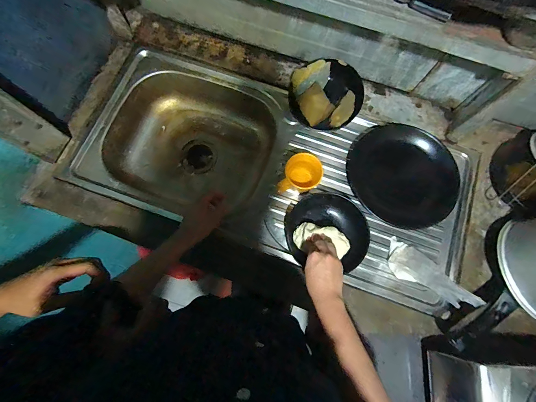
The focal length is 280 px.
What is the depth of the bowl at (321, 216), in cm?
61.2
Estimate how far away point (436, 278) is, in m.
0.527
